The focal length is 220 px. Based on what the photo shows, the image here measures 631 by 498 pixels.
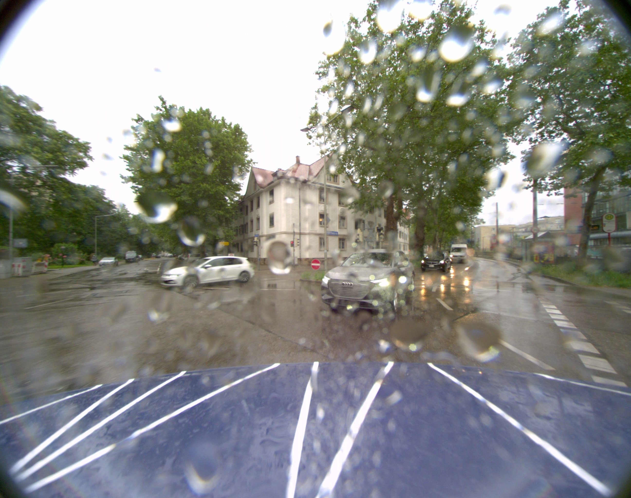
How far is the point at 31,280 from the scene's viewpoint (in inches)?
631

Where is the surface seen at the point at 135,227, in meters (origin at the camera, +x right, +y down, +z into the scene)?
(-60.34, -8.00, 73.72)

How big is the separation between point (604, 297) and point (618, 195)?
320 inches

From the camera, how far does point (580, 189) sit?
15137 millimetres

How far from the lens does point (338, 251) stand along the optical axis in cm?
2922

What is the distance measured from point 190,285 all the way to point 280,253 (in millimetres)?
15927

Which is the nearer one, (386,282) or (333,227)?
(386,282)

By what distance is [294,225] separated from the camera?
25.8 m

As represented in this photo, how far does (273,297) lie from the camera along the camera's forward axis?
26.6 ft

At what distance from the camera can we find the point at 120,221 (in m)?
57.5

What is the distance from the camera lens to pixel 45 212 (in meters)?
19.0

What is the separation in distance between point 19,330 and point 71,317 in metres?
0.98

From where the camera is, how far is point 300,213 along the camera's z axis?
2622cm

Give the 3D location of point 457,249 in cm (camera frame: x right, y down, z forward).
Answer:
(1930, -23, 3041)

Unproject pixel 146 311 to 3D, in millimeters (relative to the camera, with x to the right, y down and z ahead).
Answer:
(-4990, 1768, 6510)

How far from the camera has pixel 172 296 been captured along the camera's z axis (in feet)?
28.9

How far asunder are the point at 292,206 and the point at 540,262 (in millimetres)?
23275

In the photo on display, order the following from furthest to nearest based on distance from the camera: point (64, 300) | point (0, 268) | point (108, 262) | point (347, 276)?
point (108, 262) > point (0, 268) > point (64, 300) > point (347, 276)

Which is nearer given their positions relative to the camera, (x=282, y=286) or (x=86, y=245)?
(x=282, y=286)

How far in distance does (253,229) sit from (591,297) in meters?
32.9

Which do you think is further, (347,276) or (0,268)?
(0,268)

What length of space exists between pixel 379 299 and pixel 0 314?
11.2 metres

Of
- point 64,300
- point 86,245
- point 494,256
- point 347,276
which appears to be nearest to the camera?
point 347,276
